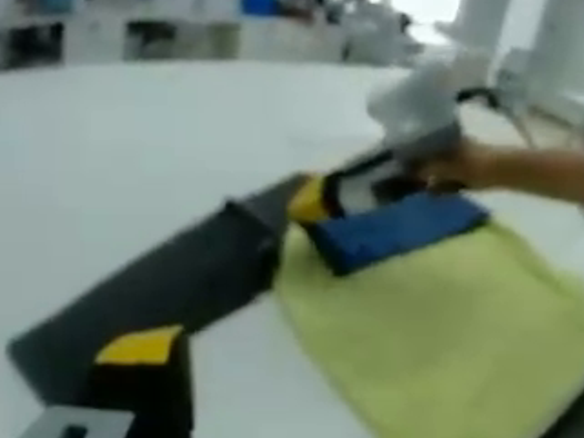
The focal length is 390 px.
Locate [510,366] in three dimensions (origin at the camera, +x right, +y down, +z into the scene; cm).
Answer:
(18.7, 14.3, 29.6)

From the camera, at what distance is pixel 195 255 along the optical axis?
1.312ft

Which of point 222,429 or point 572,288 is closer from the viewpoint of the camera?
point 222,429

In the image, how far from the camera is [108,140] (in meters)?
0.593

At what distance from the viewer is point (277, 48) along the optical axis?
2443 mm

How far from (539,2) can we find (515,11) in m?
0.479

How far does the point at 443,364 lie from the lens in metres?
0.302

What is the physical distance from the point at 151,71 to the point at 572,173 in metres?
0.994

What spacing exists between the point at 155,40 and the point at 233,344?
5019 millimetres

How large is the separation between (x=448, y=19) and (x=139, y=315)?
539.8cm

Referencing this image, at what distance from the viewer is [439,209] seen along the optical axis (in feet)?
1.692

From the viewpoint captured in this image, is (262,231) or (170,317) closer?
(170,317)

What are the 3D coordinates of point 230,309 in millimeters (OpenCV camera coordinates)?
(-59, 82, 346)

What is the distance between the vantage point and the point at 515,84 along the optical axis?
3358 millimetres

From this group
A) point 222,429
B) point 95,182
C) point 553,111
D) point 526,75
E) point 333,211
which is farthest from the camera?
point 553,111

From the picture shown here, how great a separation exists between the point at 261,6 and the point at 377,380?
2618mm

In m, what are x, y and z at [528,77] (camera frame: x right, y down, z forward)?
(2.509, -1.547, 3.425)

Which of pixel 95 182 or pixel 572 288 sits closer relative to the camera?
pixel 572 288

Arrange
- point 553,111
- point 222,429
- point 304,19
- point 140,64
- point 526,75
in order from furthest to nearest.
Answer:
point 553,111 > point 526,75 > point 304,19 > point 140,64 > point 222,429

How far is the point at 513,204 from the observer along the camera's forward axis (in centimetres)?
56.9

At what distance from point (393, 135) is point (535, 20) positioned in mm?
4979

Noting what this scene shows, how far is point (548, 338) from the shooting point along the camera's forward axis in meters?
0.319

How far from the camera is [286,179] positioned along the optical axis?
555 mm
